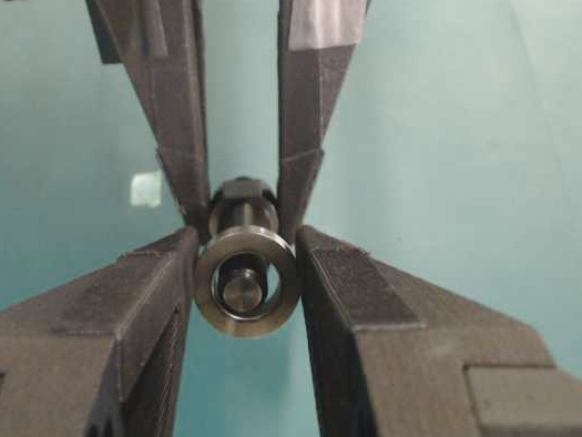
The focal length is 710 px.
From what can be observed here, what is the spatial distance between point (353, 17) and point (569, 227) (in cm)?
17.7

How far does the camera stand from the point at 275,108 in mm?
284

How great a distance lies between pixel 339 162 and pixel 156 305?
17.8 cm

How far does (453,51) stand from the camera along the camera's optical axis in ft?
1.03

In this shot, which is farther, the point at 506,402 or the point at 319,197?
the point at 319,197

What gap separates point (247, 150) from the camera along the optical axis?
0.890 feet

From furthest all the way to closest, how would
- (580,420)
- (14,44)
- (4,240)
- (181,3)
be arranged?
(14,44), (4,240), (181,3), (580,420)

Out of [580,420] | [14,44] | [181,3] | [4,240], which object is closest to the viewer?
[580,420]

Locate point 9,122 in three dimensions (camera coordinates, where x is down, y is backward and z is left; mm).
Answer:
(-36, -264, 107)

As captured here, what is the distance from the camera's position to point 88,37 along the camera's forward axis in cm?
29.0

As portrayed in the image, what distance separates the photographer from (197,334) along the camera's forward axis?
0.760ft

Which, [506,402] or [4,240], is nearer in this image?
[506,402]

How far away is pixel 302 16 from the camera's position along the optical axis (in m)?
0.13

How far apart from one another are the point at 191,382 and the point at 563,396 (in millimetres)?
167

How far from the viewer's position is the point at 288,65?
0.431 ft

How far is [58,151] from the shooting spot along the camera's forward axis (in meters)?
0.26

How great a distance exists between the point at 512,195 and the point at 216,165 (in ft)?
0.38

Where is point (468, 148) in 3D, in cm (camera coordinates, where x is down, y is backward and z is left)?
(-2.8, -28.6, -7.1)

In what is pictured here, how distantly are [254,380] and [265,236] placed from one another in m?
0.09

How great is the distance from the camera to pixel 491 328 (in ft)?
0.27

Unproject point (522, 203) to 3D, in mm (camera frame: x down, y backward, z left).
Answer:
(-6, -276, -89)

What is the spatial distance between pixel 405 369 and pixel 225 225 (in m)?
0.08
